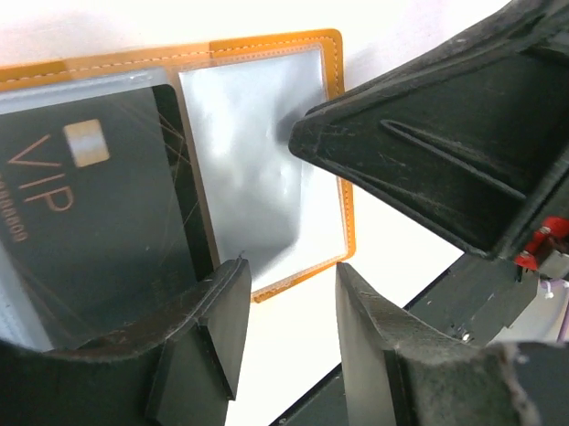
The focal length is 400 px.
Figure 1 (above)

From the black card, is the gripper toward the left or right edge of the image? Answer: Right
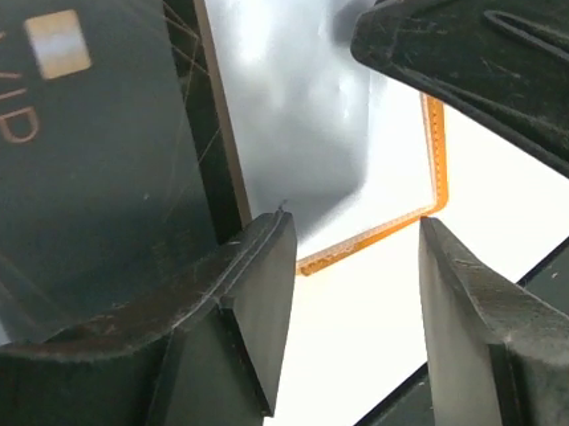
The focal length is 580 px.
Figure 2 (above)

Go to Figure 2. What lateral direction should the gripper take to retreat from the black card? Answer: Right
